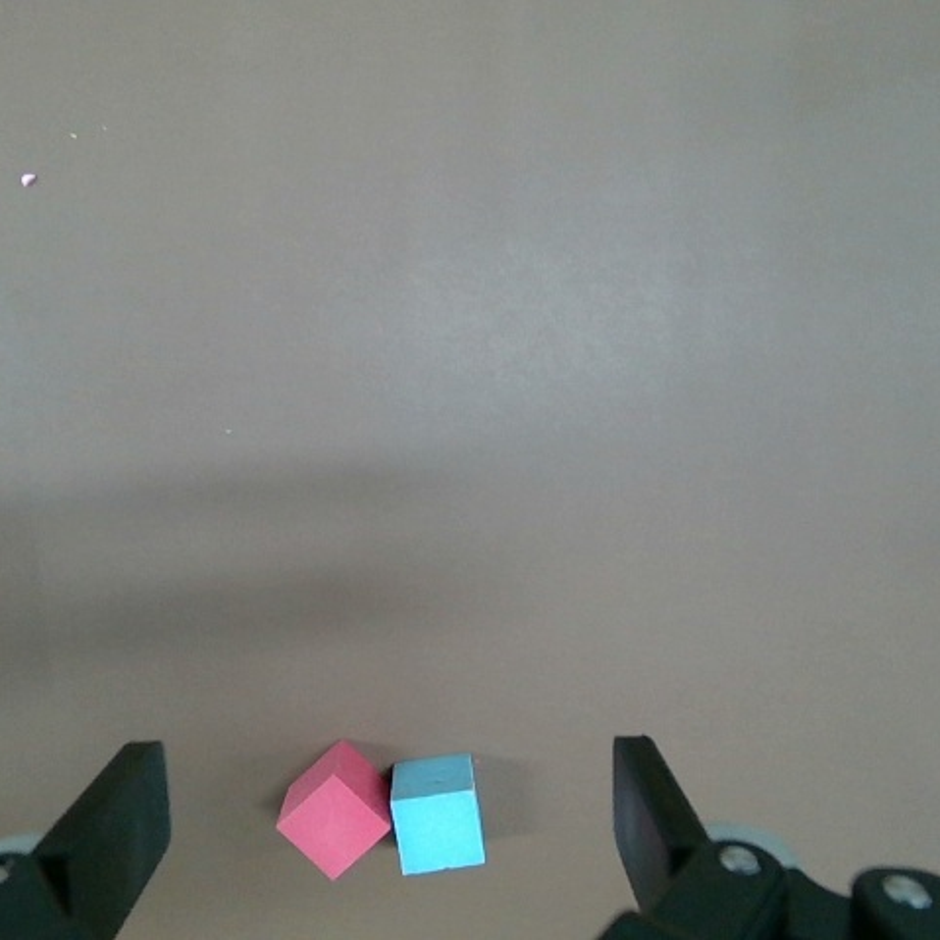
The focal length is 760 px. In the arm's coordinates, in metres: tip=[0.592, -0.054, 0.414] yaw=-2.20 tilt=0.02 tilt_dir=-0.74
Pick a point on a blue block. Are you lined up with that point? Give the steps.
Blue block: pixel (434, 807)
Going straight down, the gripper lands at: (421, 500)
Error right in the image ~ 0.006 m
Error up in the image ~ -0.219 m
Image right, in the arm's axes = (cos(yaw), sin(yaw)) = (cos(-2.20), sin(-2.20)) = (-0.589, -0.808)
Image up, in the arm's axes = (-sin(yaw), cos(yaw)) = (0.808, -0.589)
Move = error right * image right + error up * image up = 0.006 * (-0.589, -0.808) + (-0.219) * (0.808, -0.589) = (-0.180, 0.124) m
Goal = tip + move = (0.592, -0.054) + (-0.180, 0.124) = (0.412, 0.070) m
Length of the move = sqrt((-0.180)**2 + 0.124**2) = 0.219 m
Lined up (within 0.02 m)? 0.219 >= 0.02, so no
